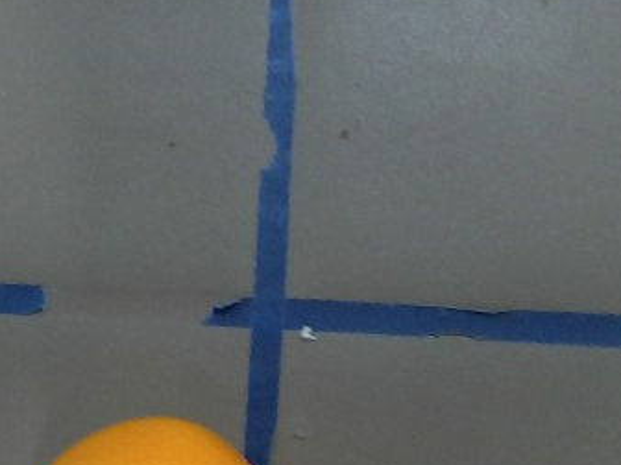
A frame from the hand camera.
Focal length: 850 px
If I drew a straight line from the point at <579, 366> to the point at <60, 10>, how long would it be in m? Digits only.
=> 0.200
What distance separates the point at <178, 100> from the camera in m? Digits only.
=> 0.277
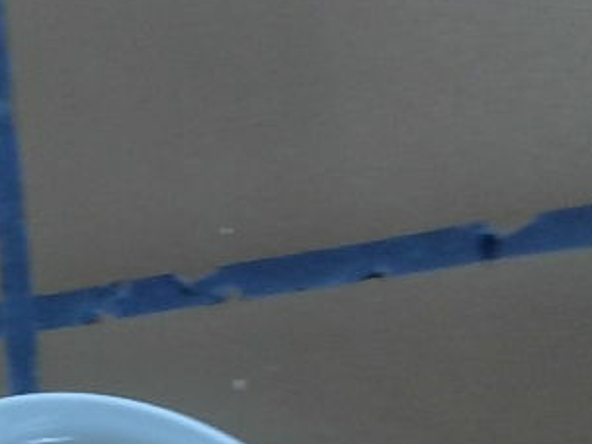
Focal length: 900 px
If I drew a straight line from the point at <370, 28> to the point at <299, 126>, how long would it be in m? Digits only.
=> 0.031
What distance separates the point at <163, 417> from the camera in m? Digits only.
=> 0.212
